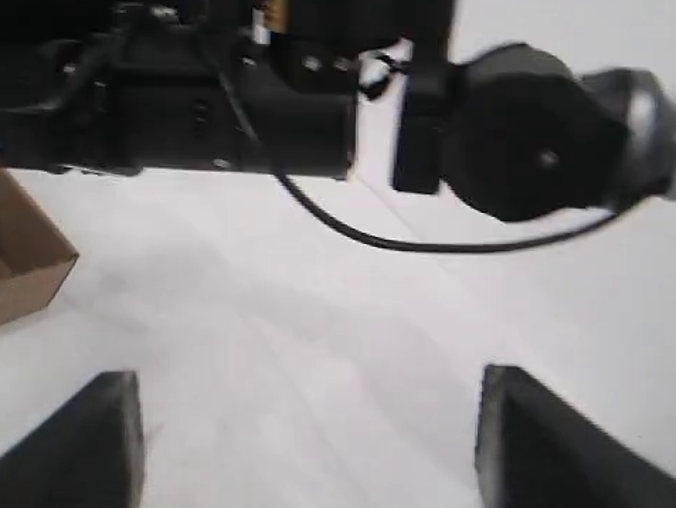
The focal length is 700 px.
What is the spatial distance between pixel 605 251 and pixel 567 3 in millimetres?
232

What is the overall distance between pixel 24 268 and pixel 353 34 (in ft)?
0.845

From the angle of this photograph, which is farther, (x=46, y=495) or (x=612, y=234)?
(x=612, y=234)

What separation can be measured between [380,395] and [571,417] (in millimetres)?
458

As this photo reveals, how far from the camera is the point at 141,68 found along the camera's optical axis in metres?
0.276

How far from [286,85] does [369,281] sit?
392mm

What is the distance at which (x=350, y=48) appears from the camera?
263mm

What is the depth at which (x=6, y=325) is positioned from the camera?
38.9 cm

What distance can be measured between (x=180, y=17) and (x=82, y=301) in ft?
0.695

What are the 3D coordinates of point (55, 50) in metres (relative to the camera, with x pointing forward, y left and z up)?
(0.291, 0.120, 0.087)

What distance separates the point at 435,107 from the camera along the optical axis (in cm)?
27.9

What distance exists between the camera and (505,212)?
0.286m

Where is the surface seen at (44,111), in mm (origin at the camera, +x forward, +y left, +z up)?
(277, 119, 58)

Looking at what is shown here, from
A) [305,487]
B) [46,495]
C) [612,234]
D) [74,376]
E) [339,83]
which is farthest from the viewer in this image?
[612,234]

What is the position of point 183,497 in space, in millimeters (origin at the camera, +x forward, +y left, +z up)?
(385, 84, -132)

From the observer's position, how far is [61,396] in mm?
380

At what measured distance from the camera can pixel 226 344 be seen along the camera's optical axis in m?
0.484

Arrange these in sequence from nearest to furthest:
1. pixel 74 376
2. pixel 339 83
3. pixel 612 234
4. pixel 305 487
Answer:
1. pixel 339 83
2. pixel 74 376
3. pixel 305 487
4. pixel 612 234

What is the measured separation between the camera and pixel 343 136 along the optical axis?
0.915 feet

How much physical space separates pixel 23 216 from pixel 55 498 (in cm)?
35.3

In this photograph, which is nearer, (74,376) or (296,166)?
(296,166)

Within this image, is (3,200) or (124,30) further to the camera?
(3,200)

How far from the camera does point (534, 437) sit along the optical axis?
0.314 ft
